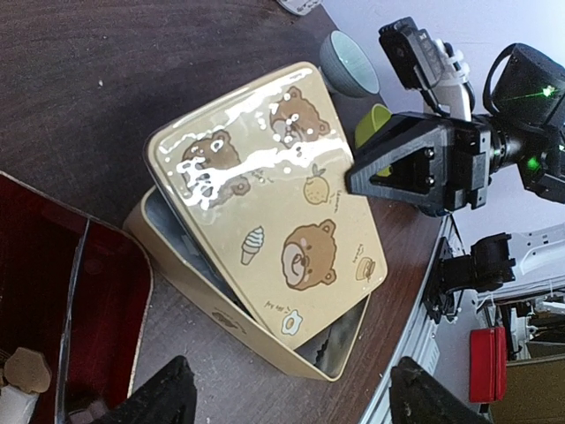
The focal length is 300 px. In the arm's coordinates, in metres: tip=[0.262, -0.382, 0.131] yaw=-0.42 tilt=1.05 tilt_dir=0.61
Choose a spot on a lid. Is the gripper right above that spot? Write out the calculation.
Lid: at (250, 168)
Going straight down, the gripper lands at: (173, 353)
Error right in the picture ≈ 0.002 m
Error up in the picture ≈ 0.103 m
Picture right, in the arm's axes = (cos(yaw), sin(yaw)) = (cos(-0.42), sin(-0.42)) = (0.913, -0.408)
Picture up, in the arm's axes = (-sin(yaw), cos(yaw)) = (0.408, 0.913)
Move = error right × picture right + error up × picture up = 0.002 × (0.913, -0.408) + 0.103 × (0.408, 0.913) = (0.044, 0.093) m
New position = tip + move = (0.262, -0.382) + (0.044, 0.093) = (0.306, -0.289) m
Length of the move = √(0.044² + 0.093²) = 0.103 m
Lined up (within 0.02 m)? 0.103 ≥ 0.02, so no
